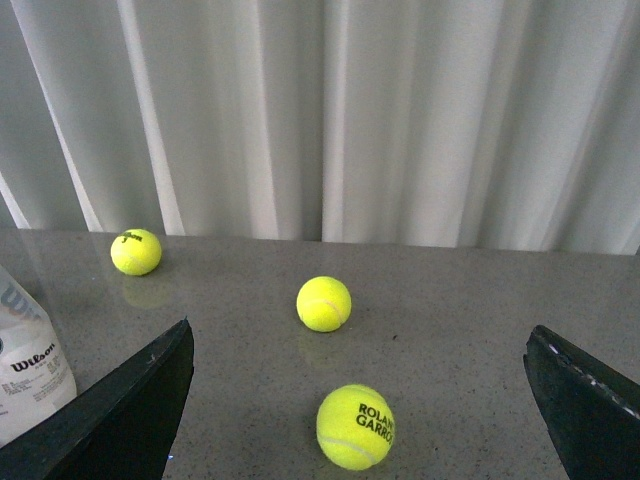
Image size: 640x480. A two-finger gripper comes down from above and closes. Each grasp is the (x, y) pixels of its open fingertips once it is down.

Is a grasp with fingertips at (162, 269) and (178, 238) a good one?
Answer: No

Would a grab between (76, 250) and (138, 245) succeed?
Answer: No

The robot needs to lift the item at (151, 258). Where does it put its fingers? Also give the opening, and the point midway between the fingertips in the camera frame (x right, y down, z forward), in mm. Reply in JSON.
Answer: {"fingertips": [[104, 255], [166, 251]], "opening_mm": 88, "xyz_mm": [-273, 13, 588]}

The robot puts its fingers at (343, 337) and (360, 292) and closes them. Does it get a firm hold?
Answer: No

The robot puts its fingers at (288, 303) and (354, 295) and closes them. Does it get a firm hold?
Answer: Yes

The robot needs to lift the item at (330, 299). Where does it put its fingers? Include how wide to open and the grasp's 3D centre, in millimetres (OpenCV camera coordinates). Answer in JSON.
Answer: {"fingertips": [[292, 313], [355, 299]], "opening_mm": 83, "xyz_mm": [5, 77, 496]}

